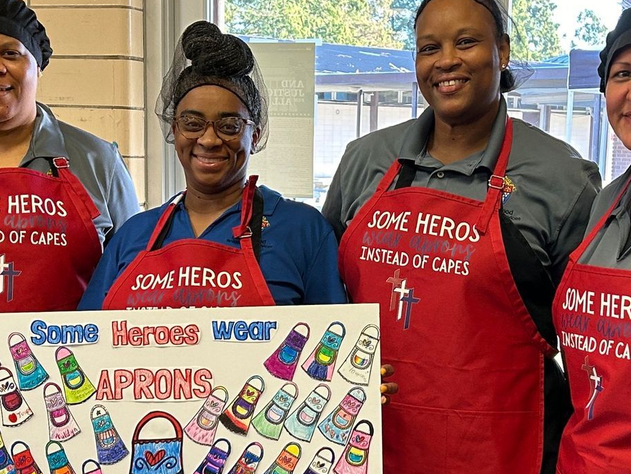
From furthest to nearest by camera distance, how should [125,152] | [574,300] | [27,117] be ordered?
1. [125,152]
2. [27,117]
3. [574,300]

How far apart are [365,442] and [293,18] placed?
1794 mm

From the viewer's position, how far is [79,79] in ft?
10.6

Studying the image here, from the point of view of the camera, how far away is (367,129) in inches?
126

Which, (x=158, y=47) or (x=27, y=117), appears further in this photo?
(x=158, y=47)

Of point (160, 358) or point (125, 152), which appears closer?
point (160, 358)

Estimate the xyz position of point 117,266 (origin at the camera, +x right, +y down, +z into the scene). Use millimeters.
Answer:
(-373, 57, 2015)

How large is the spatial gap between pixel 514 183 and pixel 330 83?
140 cm

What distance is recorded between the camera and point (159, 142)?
129 inches

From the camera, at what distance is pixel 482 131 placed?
1973 mm

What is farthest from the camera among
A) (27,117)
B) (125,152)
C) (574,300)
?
(125,152)

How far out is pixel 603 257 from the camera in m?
1.71

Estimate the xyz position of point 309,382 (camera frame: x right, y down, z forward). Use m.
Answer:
(-0.01, 0.25, 1.79)

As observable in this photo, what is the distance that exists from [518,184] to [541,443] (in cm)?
47

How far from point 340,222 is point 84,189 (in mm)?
519

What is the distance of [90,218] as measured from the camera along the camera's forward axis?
7.04ft

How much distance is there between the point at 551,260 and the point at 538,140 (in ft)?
0.75

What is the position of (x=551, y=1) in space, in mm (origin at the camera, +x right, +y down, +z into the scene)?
(668, -661, 3052)

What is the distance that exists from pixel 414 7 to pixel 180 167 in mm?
864

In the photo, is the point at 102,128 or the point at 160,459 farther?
the point at 102,128

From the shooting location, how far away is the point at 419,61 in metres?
1.97

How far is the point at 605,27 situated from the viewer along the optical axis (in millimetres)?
3011

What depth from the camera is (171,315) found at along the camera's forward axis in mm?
1812
